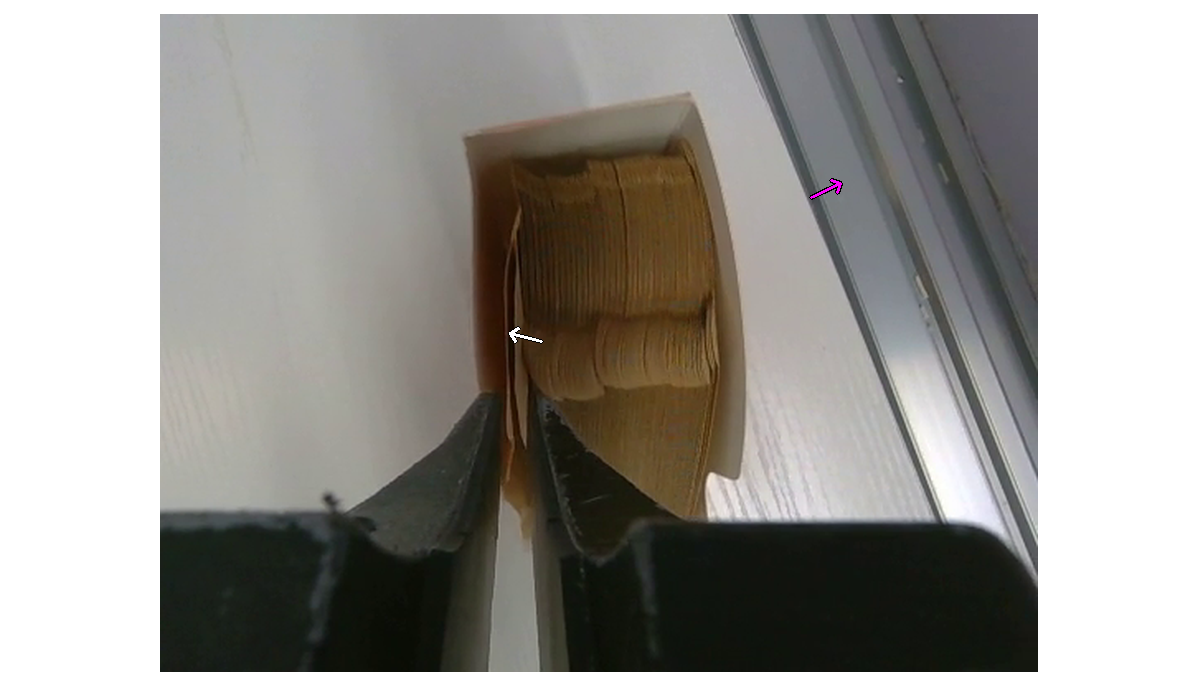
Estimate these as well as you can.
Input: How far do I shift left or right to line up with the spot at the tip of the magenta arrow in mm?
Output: Should be 136 millimetres to the right.
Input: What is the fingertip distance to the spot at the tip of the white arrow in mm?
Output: Around 18 millimetres to the spot at the tip of the white arrow.
